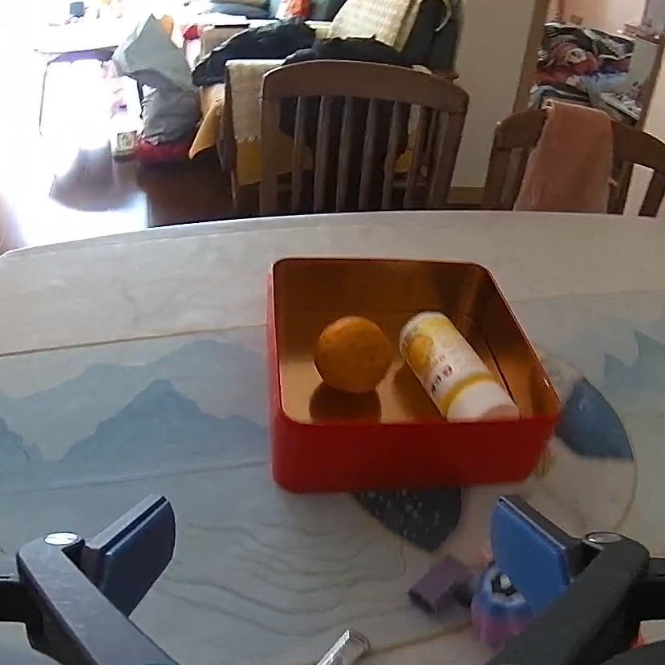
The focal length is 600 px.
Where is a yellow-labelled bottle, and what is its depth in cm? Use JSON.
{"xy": [435, 350], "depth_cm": 42.2}
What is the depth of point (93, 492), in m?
0.357
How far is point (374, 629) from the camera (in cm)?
30.9
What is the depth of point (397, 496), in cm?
38.1
